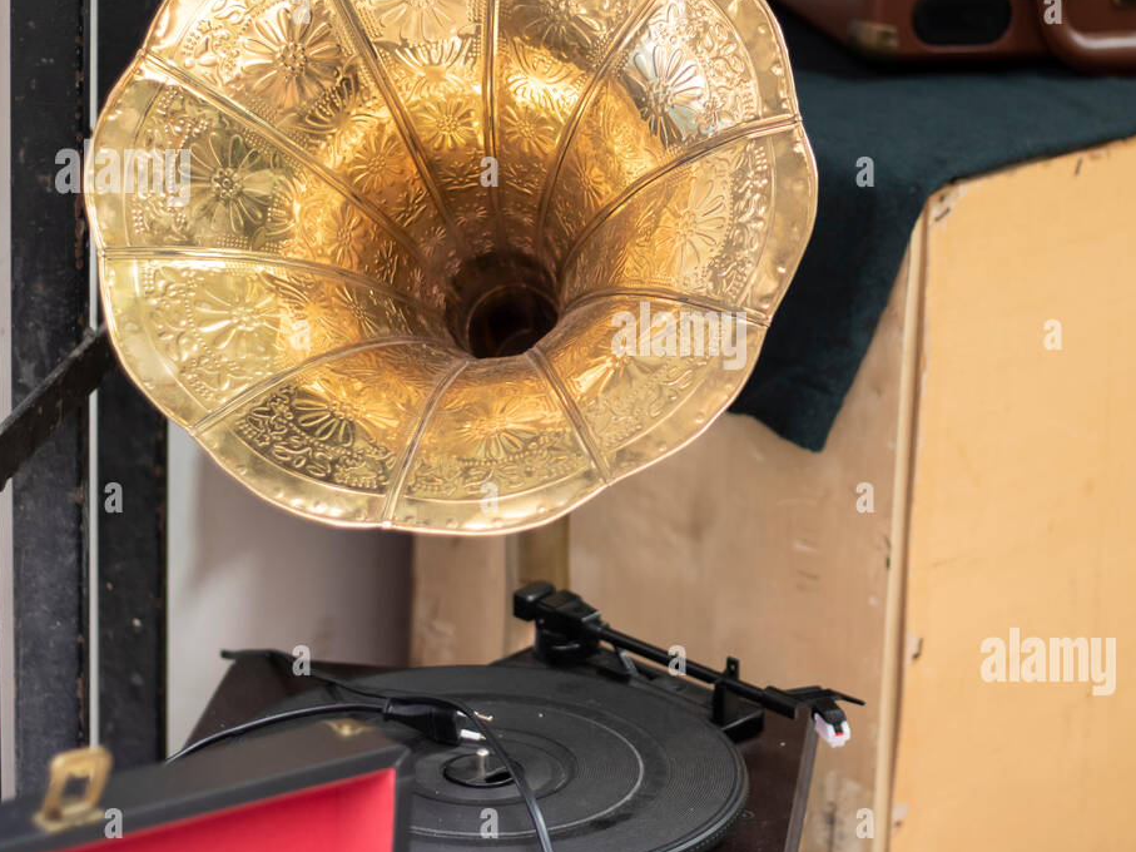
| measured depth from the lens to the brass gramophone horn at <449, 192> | 149 cm. |
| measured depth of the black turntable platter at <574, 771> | 136 cm. |
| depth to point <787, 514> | 163 cm. |
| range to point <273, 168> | 140 cm. |
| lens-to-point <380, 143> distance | 145 cm. |
